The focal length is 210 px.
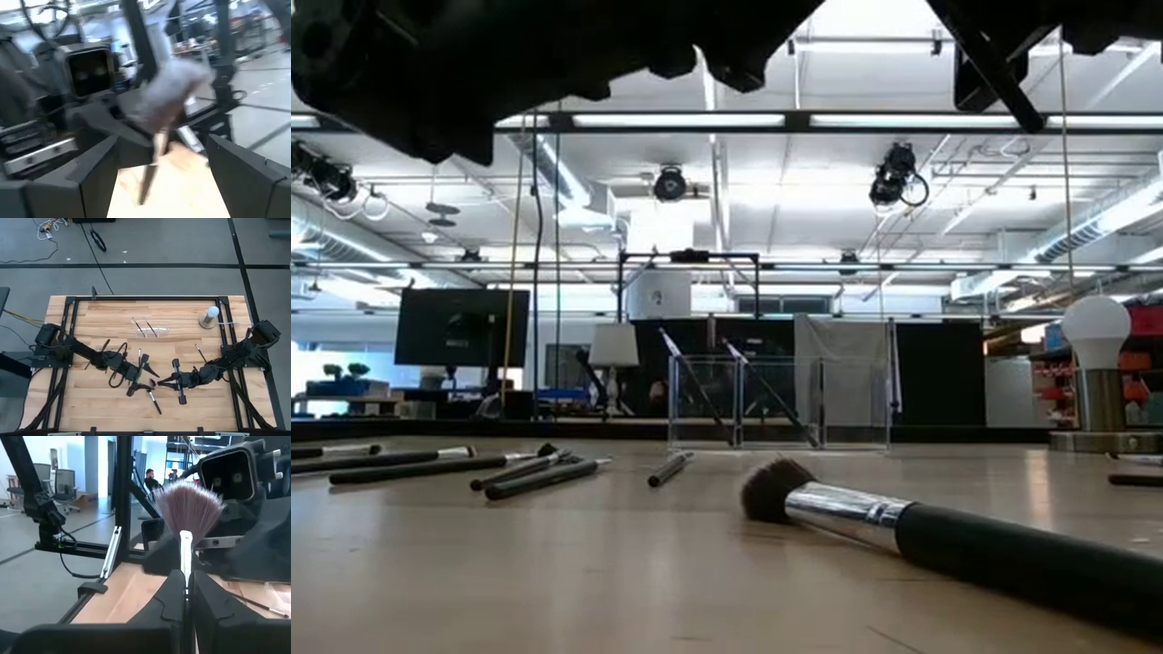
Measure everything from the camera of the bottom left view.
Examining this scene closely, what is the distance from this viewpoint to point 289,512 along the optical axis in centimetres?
13.1

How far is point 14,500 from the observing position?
477.6cm

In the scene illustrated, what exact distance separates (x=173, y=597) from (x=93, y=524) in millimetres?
4035

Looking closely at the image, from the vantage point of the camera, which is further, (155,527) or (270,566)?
(155,527)

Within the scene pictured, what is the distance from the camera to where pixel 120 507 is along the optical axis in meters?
0.58

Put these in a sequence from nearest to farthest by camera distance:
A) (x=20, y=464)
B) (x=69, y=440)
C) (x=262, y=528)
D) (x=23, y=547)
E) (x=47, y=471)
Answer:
(x=262, y=528) < (x=20, y=464) < (x=23, y=547) < (x=47, y=471) < (x=69, y=440)

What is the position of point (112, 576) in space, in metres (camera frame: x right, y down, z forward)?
(-0.081, 0.080, 0.541)

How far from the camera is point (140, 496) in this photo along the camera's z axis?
568mm

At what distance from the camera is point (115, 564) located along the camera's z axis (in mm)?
596

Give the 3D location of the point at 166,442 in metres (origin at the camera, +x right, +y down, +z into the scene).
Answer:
(0.459, -2.160, 4.399)

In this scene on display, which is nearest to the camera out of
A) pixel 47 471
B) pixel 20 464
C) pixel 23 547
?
pixel 20 464

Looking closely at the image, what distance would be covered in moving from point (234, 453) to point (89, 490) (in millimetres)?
5327

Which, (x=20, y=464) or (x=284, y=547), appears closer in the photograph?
(x=284, y=547)

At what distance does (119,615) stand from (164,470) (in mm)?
4534

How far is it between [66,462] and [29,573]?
3222 mm

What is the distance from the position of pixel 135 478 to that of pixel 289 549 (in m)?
0.49

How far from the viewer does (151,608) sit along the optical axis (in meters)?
0.07

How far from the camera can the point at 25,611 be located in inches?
67.18

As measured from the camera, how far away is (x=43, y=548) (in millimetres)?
673

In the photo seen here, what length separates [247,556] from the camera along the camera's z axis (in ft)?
0.39

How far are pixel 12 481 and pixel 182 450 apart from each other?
3695mm

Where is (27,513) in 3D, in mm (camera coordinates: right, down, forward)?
(-343, -93, 648)

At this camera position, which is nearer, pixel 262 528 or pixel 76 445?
pixel 262 528
